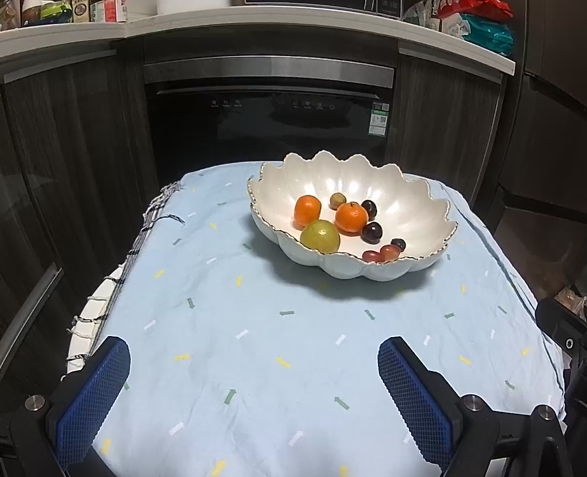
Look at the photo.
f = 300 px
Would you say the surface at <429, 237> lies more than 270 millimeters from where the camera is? Yes
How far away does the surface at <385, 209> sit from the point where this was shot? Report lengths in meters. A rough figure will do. 0.47 meters
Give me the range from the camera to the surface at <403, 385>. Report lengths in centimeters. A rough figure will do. 9 centimeters
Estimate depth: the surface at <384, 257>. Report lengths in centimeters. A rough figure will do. 36 centimeters
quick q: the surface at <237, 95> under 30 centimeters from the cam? No
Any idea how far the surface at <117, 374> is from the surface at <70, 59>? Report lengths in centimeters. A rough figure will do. 54 centimeters
